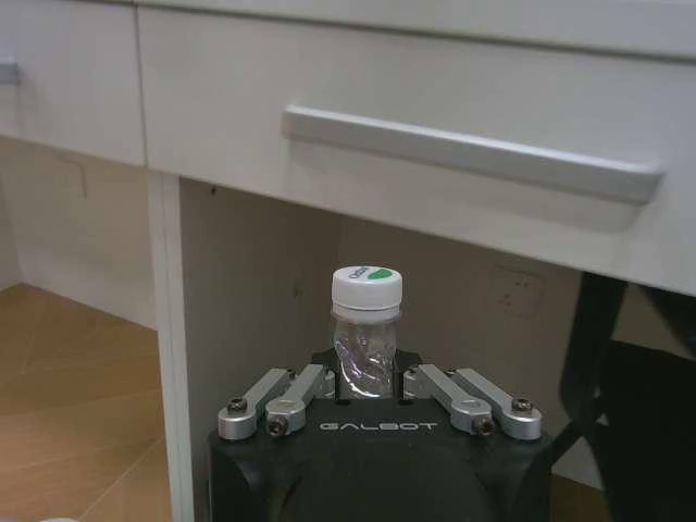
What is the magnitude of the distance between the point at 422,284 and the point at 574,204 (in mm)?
582

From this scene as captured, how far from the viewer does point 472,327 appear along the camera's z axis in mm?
808

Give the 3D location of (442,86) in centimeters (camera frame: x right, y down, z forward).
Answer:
(5.8, -10.4, 24.8)

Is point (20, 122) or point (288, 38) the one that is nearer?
point (288, 38)

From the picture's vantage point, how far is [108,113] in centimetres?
34.6

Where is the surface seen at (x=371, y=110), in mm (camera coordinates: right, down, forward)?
(18, -96, 266)

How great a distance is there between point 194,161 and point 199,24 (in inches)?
3.74

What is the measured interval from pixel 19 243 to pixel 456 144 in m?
1.418

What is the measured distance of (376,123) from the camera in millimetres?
262

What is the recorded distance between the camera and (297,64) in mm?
274

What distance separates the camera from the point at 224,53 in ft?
0.955

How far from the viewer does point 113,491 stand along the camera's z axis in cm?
73.4

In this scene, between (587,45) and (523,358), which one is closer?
(587,45)

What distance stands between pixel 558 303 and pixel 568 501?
0.376 meters

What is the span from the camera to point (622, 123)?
0.219m

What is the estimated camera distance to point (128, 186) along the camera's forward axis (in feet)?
3.325

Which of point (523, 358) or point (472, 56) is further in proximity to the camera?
point (523, 358)

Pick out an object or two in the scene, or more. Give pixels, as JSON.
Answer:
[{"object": "clear jar", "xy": [367, 340]}]
